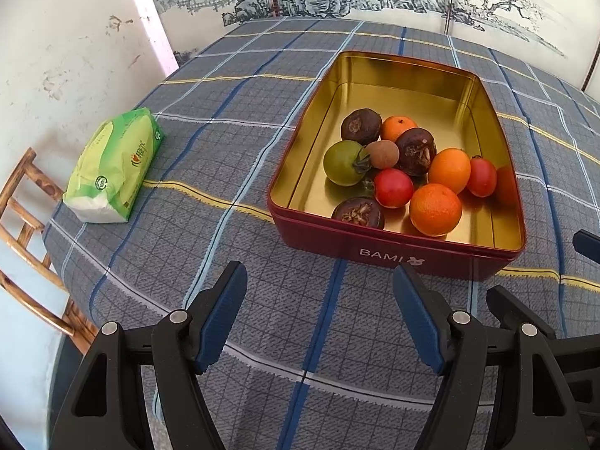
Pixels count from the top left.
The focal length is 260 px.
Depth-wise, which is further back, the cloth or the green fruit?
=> the green fruit
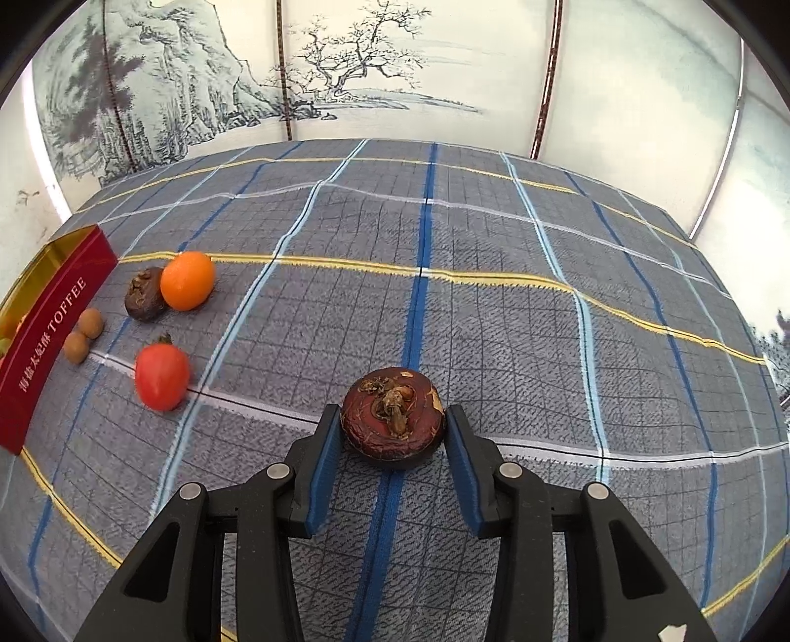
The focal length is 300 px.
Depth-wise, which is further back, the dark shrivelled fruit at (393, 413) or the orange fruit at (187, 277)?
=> the orange fruit
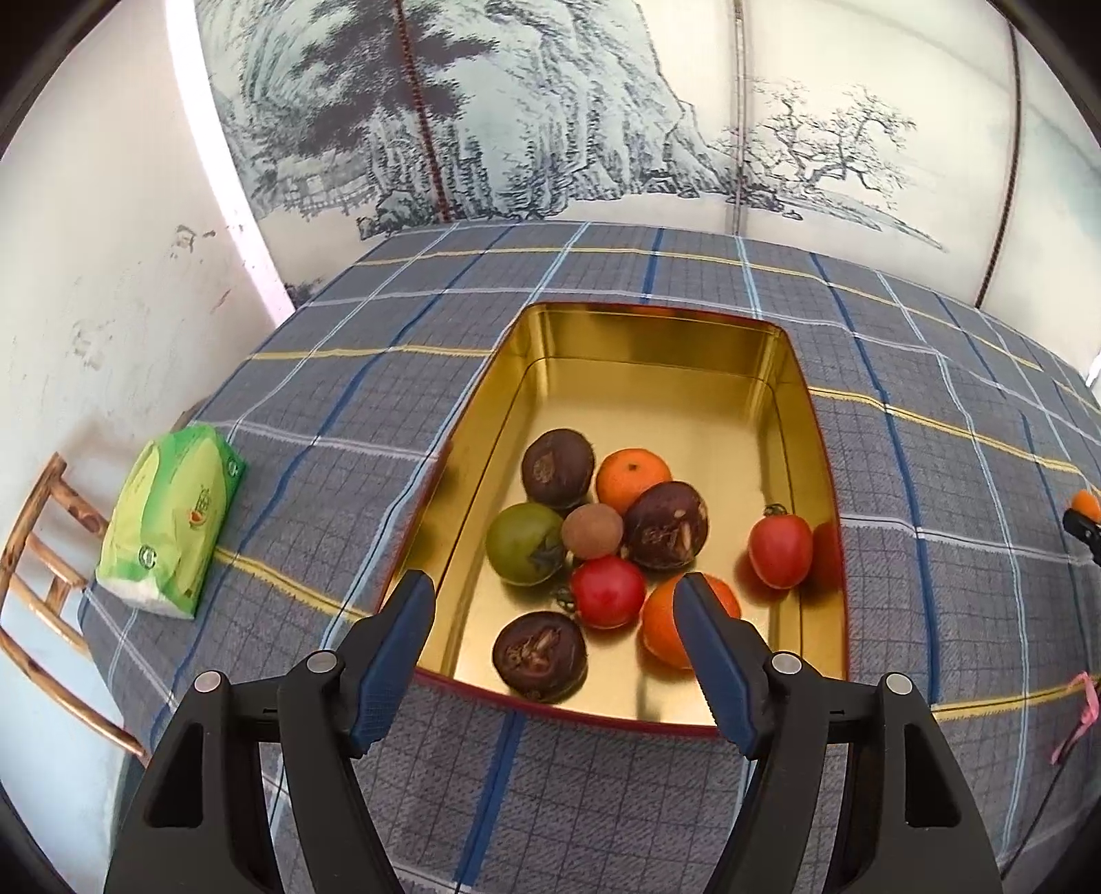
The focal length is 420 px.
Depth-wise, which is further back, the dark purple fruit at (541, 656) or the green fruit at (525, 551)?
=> the green fruit
